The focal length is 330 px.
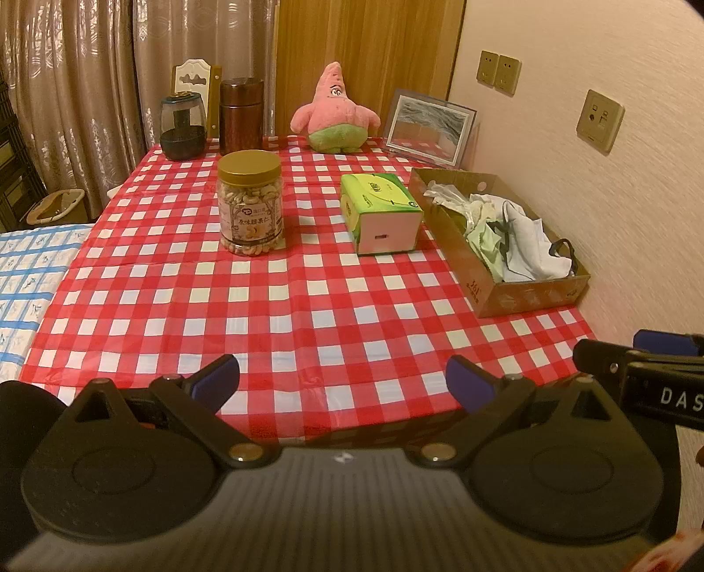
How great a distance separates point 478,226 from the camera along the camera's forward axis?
0.482m

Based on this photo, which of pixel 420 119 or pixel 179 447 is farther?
pixel 420 119

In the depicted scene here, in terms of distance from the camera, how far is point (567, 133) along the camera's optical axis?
44.7 centimetres

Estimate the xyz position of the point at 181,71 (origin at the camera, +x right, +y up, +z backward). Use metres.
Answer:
(-0.723, 0.947, -1.119)

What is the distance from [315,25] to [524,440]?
0.925 meters

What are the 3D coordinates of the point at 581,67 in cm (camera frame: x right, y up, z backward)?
(41.7, 37.6, -36.4)

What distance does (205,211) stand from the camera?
1.859 ft

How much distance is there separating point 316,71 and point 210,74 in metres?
0.571

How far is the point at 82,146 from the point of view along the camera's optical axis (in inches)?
54.55

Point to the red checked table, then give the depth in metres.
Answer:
(308, 308), 0.424 metres

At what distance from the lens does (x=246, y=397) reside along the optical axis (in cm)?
32.5

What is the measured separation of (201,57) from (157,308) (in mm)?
1543

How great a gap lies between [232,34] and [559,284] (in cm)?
171.4

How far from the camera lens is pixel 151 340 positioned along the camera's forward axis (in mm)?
357

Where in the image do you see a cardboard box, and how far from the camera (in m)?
[524, 295], 0.416 m

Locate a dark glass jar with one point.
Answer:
(183, 126)

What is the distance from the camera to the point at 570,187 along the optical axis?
46.4 centimetres

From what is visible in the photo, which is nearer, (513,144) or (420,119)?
(513,144)

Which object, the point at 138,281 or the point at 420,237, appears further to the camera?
the point at 420,237

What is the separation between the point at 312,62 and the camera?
73.1cm

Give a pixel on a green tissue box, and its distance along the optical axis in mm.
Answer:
(381, 211), 456 mm

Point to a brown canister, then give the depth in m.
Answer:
(241,115), 0.677 m
